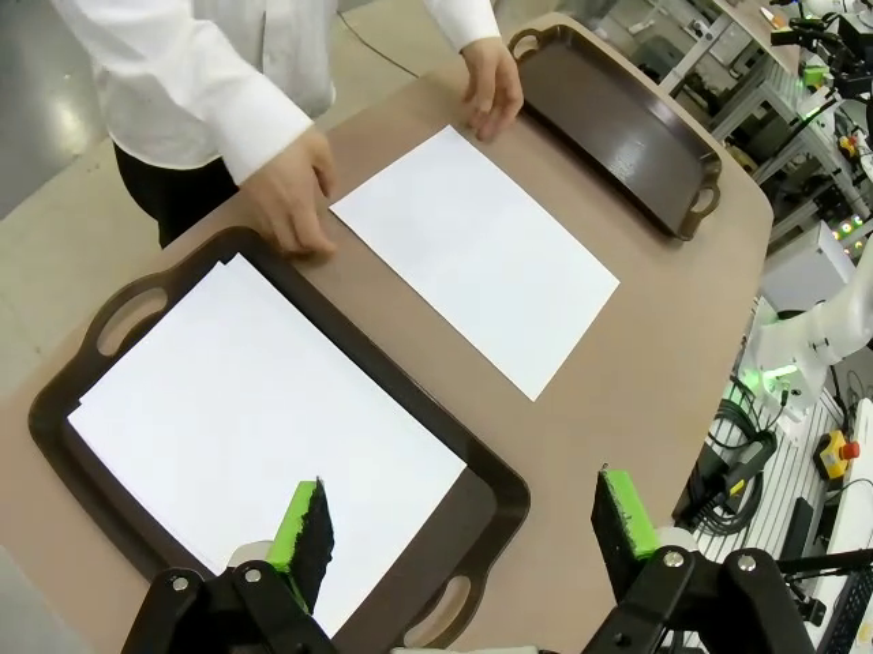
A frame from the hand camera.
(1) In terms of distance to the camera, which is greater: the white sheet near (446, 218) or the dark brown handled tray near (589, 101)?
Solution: dark brown handled tray
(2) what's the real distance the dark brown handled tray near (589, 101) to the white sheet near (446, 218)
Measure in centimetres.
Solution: 38.7
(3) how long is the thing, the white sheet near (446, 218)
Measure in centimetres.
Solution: 29.6
